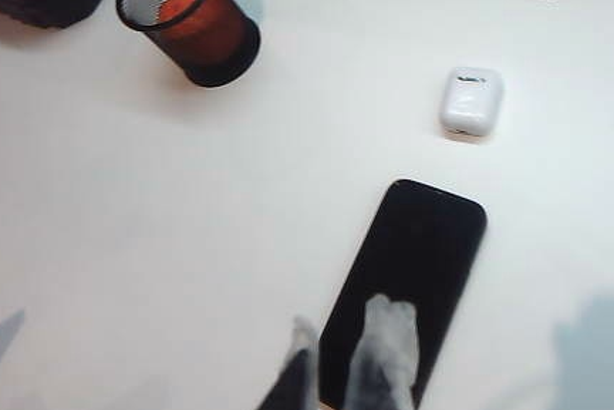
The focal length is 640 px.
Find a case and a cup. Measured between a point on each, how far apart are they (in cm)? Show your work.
Case: at (472, 98), depth ~ 50.3 cm
Cup: at (186, 13), depth ~ 53.4 cm
Gap in the image plane ~ 24.3 cm
Depth gap = 53.4 - 50.3 = 3.1 cm
Total distance = sqrt(gap in the image plane**2 + depth gap**2) = sqrt(24.3**2 + 3.1**2) = 24.5 cm
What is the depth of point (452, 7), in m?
0.579
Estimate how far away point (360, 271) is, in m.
0.469
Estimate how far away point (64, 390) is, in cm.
50.2
